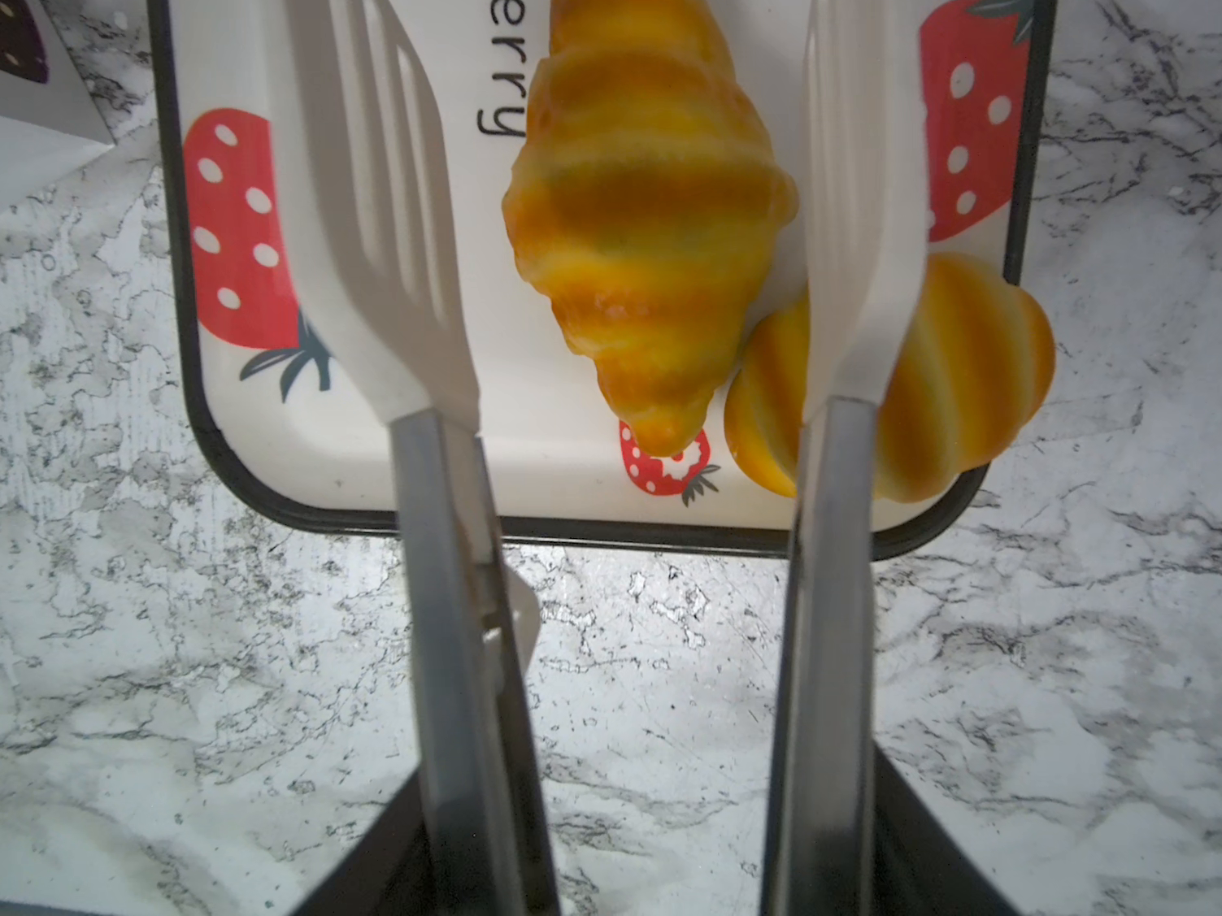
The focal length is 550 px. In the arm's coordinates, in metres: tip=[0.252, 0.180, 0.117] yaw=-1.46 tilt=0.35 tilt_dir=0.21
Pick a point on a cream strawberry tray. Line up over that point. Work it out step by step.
Cream strawberry tray: pixel (291, 436)
Spot straight below the gripper: (665, 536)
Gap right in the picture ≈ -0.133 m
Gap up in the picture ≈ 0.030 m
Picture right, in the arm's axes = (cos(yaw), sin(yaw)) = (cos(-1.46), sin(-1.46)) = (0.111, -0.994)
Picture up, in the arm's axes = (-sin(yaw), cos(yaw)) = (0.994, 0.111)
Move = gap right × picture right + gap up × picture up = -0.133 × (0.111, -0.994) + 0.030 × (0.994, 0.111) = (0.015, 0.136) m
Goal = tip + move = (0.252, 0.180) + (0.015, 0.136) = (0.267, 0.316) m
Length of the move = √(0.015² + 0.136²) = 0.137 m
Lined up to begin with (within 0.02 m)? 0.137 ≥ 0.02, so no
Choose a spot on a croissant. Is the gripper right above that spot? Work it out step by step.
Croissant: pixel (649, 202)
Spot straight below the gripper: (665, 536)
Gap right in the picture ≈ -0.003 m
Gap up in the picture ≈ 0.092 m
Picture right, in the arm's axes = (cos(yaw), sin(yaw)) = (cos(-1.46), sin(-1.46)) = (0.111, -0.994)
Picture up, in the arm's axes = (-sin(yaw), cos(yaw)) = (0.994, 0.111)
Move = gap right × picture right + gap up × picture up = -0.003 × (0.111, -0.994) + 0.092 × (0.994, 0.111) = (0.091, 0.013) m
Goal = tip + move = (0.252, 0.180) + (0.091, 0.013) = (0.343, 0.193) m
Length of the move = √(0.091² + 0.013²) = 0.092 m
Lined up (within 0.02 m)? 0.092 ≥ 0.02, so no
